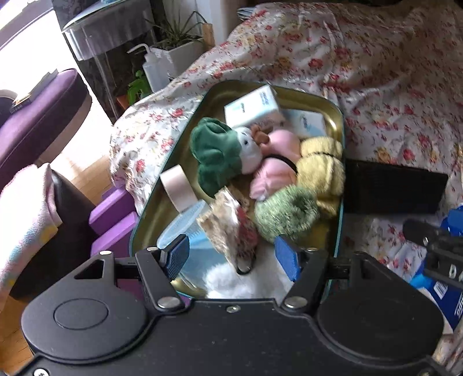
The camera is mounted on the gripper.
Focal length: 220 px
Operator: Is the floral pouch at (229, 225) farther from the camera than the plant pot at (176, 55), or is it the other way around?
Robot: The plant pot.
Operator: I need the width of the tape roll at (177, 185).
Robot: 2.6cm.
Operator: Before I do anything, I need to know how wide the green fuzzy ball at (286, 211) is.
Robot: 6.1cm.
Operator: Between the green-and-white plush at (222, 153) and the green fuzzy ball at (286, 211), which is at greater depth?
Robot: The green-and-white plush.
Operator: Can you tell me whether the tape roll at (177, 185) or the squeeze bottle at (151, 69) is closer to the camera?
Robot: The tape roll.
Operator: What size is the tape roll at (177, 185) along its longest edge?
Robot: 4.7cm.
